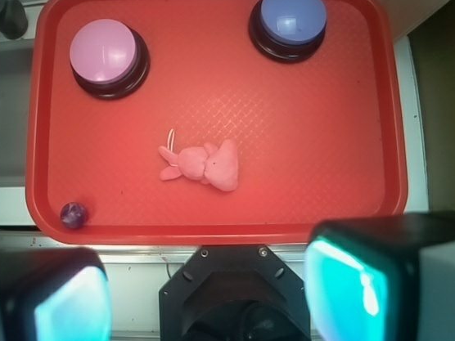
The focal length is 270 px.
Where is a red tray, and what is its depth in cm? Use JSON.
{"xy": [306, 172], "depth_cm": 29.1}
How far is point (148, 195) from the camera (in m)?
0.286
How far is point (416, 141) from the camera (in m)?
0.301
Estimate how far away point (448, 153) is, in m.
0.271
